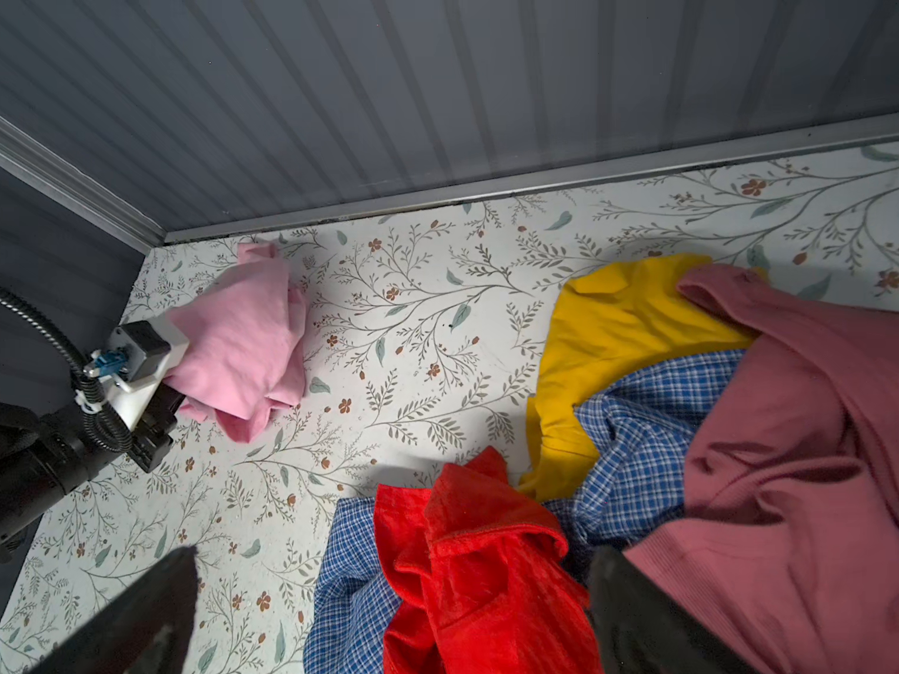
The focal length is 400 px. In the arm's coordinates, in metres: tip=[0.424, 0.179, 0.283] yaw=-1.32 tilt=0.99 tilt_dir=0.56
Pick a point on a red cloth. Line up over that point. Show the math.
Red cloth: at (487, 638)
Spot straight below the gripper: (505, 557)
Gap right in the image ≈ -0.016 m
Gap up in the image ≈ -0.037 m
Image right, in the arm's axes = (cos(yaw), sin(yaw)) = (cos(-1.32), sin(-1.32)) = (0.248, -0.969)
Image up, in the arm's axes = (-sin(yaw), cos(yaw)) = (0.969, 0.248)
Move = gap right · image right + gap up · image up = -0.016 · (0.248, -0.969) + (-0.037) · (0.969, 0.248) = (-0.040, 0.006) m
Target = tip + move = (0.424, 0.179) + (-0.040, 0.006) = (0.384, 0.185) m
Length of the move = √((-0.040)² + 0.006²) = 0.040 m
Lined up to begin with (within 0.02 m)? 0.040 ≥ 0.02, so no
